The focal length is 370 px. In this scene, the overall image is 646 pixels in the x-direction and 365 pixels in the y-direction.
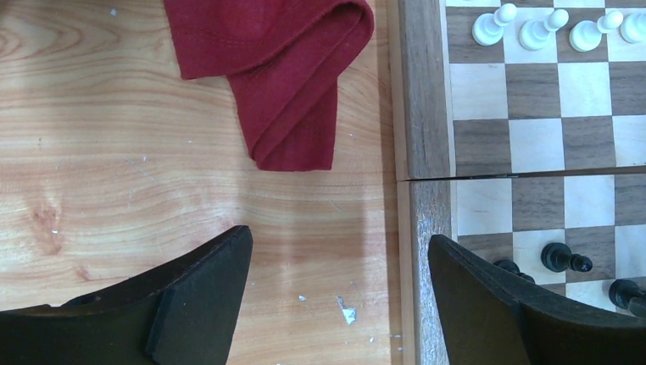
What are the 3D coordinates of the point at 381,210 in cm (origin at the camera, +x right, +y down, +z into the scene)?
(3.4, 1.6, 21.0)

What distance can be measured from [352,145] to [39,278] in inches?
7.10

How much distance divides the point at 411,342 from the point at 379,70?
152mm

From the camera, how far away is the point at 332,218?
20.7cm

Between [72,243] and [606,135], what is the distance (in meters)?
0.293

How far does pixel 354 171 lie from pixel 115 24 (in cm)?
15.0

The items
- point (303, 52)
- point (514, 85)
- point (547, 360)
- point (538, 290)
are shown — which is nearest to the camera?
point (547, 360)

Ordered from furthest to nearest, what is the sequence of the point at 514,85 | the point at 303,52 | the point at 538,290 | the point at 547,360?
the point at 514,85 → the point at 303,52 → the point at 538,290 → the point at 547,360

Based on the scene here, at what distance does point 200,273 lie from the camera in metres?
0.099

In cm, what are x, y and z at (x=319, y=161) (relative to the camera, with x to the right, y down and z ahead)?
(-0.2, -1.1, 20.1)

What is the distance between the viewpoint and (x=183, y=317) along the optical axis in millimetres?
89

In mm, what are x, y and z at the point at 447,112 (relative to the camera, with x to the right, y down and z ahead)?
(64, -36, 185)

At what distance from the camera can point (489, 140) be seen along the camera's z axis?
18.6 cm

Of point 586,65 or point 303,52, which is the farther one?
point 586,65

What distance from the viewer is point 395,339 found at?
0.209 metres

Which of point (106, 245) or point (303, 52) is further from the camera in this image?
point (106, 245)

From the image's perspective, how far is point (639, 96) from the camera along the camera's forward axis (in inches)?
7.62

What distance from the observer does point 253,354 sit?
0.203 metres

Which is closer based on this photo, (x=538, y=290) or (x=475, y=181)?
(x=538, y=290)

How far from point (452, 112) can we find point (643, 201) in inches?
4.78

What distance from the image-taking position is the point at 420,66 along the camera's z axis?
185mm

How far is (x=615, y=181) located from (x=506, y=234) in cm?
7.0

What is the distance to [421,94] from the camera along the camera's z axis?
18.5cm
